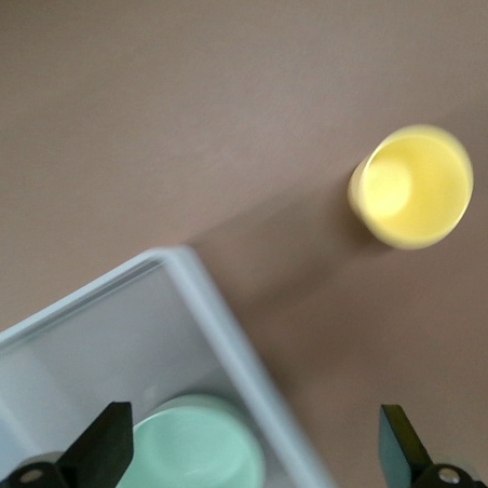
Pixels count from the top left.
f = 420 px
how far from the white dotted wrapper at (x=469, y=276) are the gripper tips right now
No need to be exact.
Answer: I can't tell, because I don't see any white dotted wrapper.
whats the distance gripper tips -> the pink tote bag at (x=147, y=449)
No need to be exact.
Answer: I can't spot any pink tote bag.
